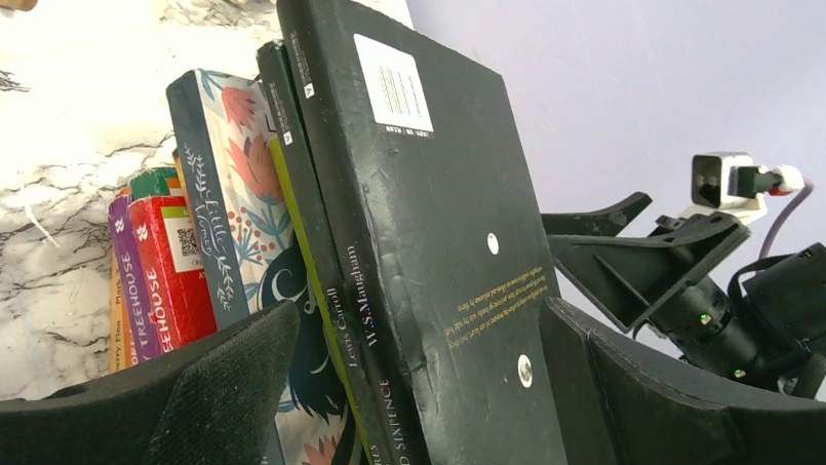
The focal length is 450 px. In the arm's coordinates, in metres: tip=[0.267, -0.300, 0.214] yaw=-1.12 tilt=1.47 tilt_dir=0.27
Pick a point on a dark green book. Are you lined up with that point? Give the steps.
Dark green book: at (424, 180)
Going straight down, the gripper lands at: (417, 307)
Gap right in the picture ≈ -0.005 m
Gap up in the picture ≈ 0.047 m
Picture right, in the arm's axes = (cos(yaw), sin(yaw)) = (cos(-1.12), sin(-1.12)) = (0.436, -0.900)
Picture up, in the arm's axes = (-sin(yaw), cos(yaw)) = (0.900, 0.436)
Move = gap right × picture right + gap up × picture up = -0.005 × (0.436, -0.900) + 0.047 × (0.900, 0.436) = (0.040, 0.025) m
Target = tip + move = (0.267, -0.300) + (0.040, 0.025) = (0.307, -0.275) m
Distance to move = √(0.040² + 0.025²) = 0.047 m
Lined up (within 0.02 m)? 0.047 ≥ 0.02, so no
